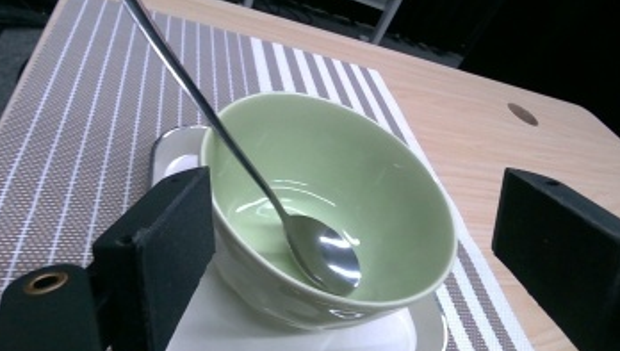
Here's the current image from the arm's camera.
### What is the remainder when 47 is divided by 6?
Five

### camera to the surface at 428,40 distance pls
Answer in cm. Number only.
252

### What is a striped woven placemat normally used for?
Protecting the table during meals

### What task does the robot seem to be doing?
Handling tableware on a table

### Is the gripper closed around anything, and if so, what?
No, the gripper's jaws are open and do not appear to be gripping anything.

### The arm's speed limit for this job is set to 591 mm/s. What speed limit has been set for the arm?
The arm's speed limit is 591 mm/s.

